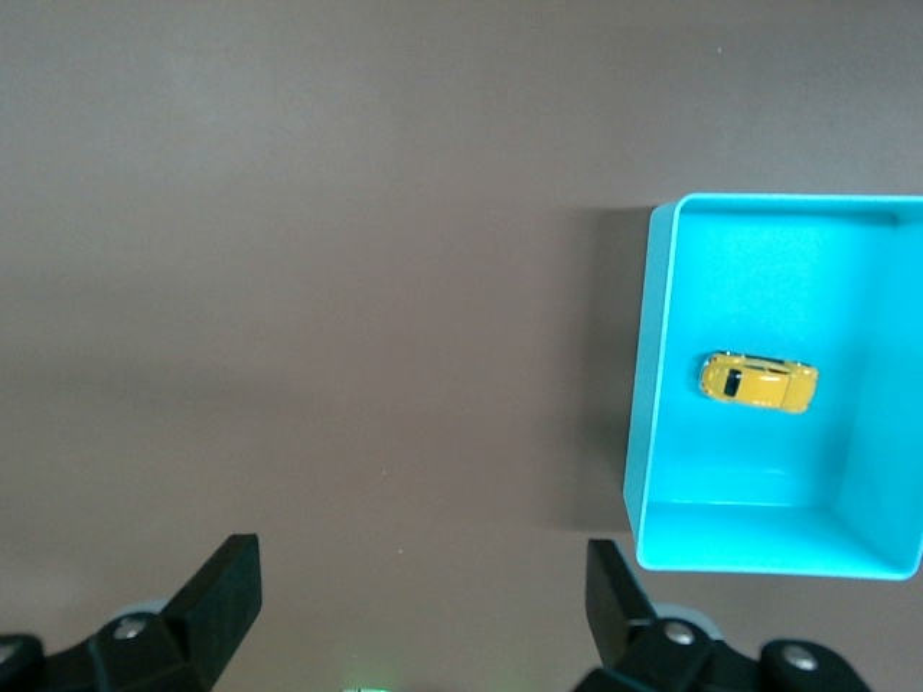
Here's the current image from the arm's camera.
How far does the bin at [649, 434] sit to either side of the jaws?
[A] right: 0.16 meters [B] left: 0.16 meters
A
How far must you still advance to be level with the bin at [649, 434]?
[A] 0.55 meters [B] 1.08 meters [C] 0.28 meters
C
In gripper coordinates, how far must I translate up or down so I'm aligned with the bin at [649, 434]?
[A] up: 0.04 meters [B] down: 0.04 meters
B
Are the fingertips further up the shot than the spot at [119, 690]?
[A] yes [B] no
A
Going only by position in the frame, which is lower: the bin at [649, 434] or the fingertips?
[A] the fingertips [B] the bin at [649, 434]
A
